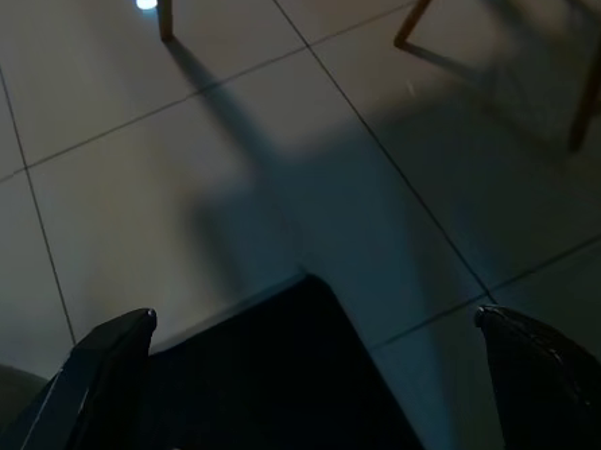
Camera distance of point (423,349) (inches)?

30.5 inches

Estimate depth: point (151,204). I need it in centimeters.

93.5 centimeters

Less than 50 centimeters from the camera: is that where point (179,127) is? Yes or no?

No

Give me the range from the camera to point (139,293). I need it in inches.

33.0 inches

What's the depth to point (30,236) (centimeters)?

91.5 centimeters

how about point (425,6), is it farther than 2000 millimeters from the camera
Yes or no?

No

